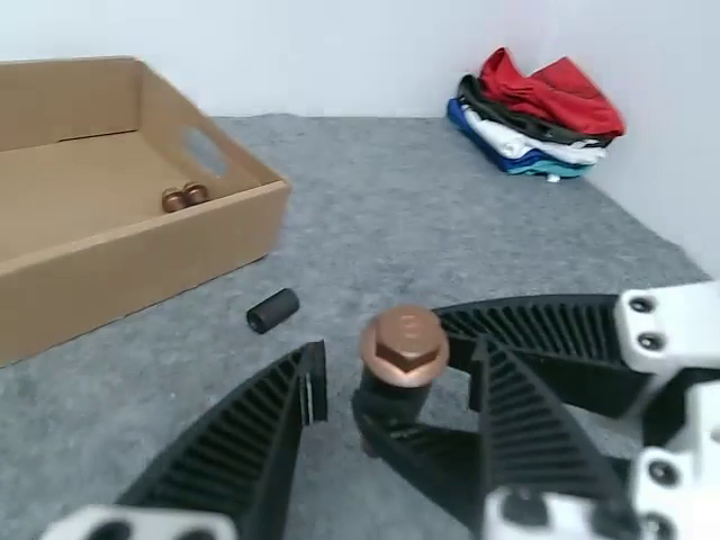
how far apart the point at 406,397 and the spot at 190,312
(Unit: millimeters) Roughly 235 mm.
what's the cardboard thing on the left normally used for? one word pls Storage
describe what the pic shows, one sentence Black gripper fingers surround a copper-coloured hex-headed bolt-like part on a grey floor, with a short black cylinder nearby, an open cardboard box holding two coppery pieces on the left, and a stack of folded coloured cloths at the back right.
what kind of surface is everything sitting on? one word Carpet
